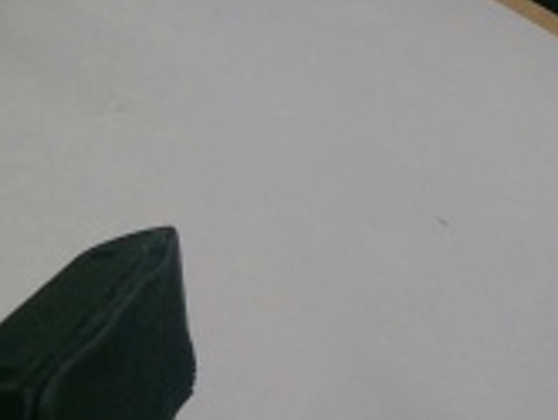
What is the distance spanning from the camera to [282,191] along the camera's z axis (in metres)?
0.260

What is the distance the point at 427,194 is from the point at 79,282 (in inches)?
8.21

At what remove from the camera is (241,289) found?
0.220 metres

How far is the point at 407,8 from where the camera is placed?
417 mm

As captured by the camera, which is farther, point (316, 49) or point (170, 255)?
point (316, 49)

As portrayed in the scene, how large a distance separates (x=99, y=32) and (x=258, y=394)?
18.5 cm

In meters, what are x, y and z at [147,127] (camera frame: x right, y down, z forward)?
(-0.045, -0.029, 0.272)

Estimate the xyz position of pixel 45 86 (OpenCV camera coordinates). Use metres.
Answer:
(-0.080, -0.044, 0.279)

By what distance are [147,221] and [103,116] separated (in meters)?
0.056

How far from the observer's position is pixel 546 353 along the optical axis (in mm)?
223

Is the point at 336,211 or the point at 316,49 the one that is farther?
the point at 316,49

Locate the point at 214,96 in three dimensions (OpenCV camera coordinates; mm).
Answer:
(-24, -44, 299)

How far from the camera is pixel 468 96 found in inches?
13.75

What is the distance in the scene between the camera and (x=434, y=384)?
0.205 meters

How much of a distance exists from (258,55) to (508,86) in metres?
0.132

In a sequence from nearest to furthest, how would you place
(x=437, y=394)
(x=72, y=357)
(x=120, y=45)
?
(x=72, y=357) < (x=437, y=394) < (x=120, y=45)

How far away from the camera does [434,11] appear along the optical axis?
42.3 cm

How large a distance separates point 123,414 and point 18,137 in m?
0.191

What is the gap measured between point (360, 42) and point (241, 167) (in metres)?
0.134

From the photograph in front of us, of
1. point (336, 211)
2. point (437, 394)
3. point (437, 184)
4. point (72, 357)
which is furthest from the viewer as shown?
point (437, 184)

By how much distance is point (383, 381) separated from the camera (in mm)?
204

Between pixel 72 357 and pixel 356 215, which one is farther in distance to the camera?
pixel 356 215

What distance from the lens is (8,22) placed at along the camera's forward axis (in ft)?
1.008
